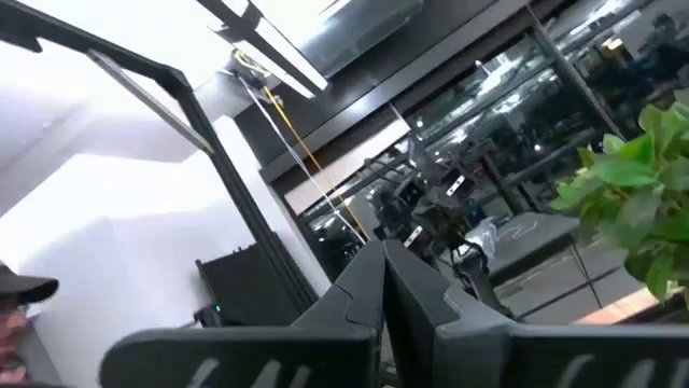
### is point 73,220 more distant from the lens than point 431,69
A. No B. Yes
A. No

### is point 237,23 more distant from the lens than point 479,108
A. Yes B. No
B. No

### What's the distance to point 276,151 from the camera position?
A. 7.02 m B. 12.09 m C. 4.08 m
C. 4.08 m

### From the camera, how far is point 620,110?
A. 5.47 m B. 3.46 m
B. 3.46 m

